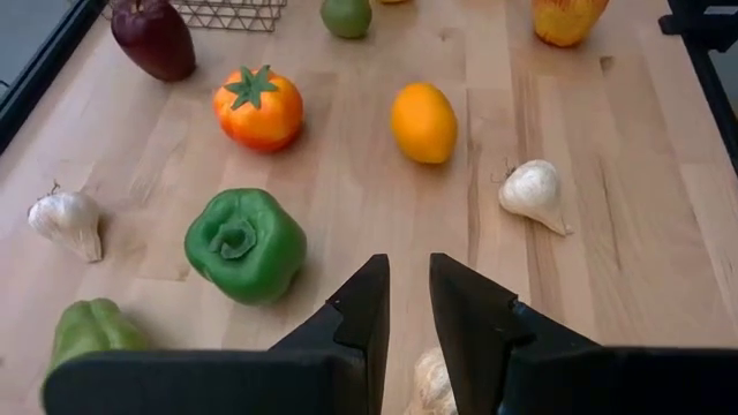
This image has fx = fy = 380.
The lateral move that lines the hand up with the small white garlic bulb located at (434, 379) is 3.3 centimeters right.
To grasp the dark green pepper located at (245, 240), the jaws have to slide left.
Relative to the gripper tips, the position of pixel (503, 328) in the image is lower.
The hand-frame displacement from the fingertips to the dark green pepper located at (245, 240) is 9.4 centimeters left, 4.7 centimeters down and 12.8 centimeters forward.
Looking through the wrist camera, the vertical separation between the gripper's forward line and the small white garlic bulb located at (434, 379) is 14.6 centimeters down.
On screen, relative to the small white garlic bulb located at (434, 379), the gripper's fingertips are higher.
